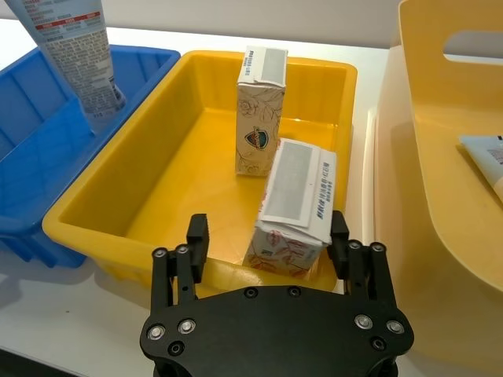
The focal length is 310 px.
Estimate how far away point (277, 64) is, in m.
0.214
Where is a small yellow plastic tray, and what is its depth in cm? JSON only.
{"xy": [103, 204], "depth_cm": 22.2}
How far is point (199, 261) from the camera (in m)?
0.150
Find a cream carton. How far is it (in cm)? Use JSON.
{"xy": [259, 110], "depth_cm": 21.7}
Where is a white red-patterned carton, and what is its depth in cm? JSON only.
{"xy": [295, 206], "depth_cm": 14.7}
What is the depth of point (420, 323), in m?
0.161
